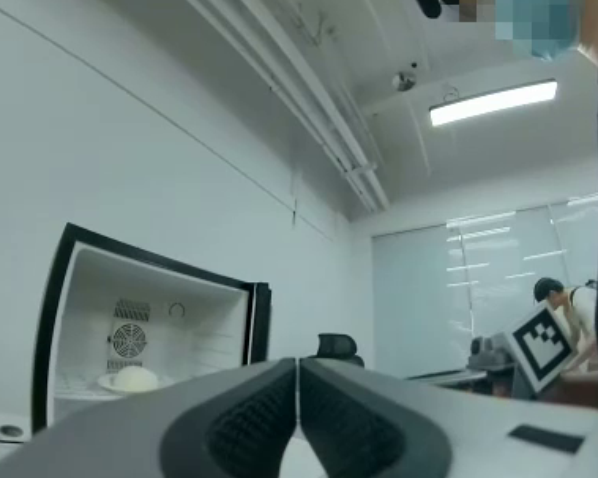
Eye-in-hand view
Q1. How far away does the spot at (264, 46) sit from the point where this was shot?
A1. 1.25m

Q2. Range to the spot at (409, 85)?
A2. 1.57m

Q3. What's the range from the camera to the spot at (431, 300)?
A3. 2.47m

